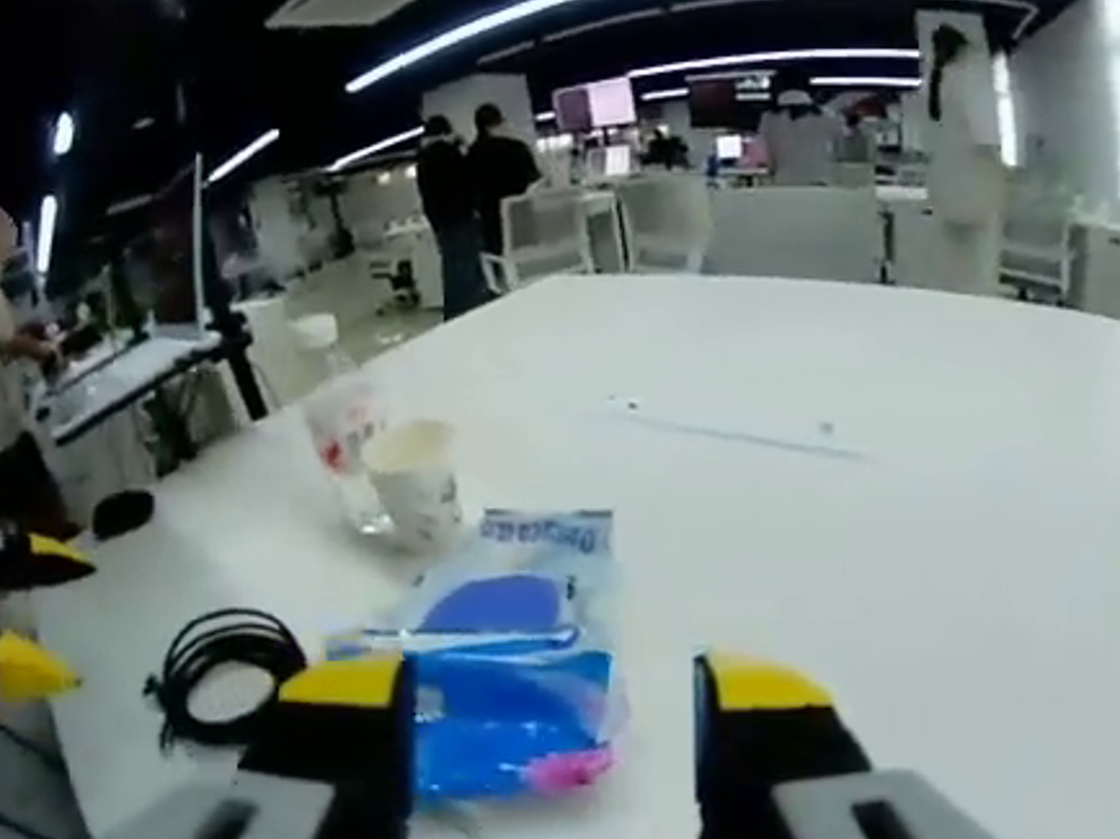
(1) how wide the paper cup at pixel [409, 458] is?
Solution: 5.5 centimeters.
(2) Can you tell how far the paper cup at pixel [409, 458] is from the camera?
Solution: 36.9 centimeters.
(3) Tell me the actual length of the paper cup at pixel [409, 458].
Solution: 9.4 centimeters.
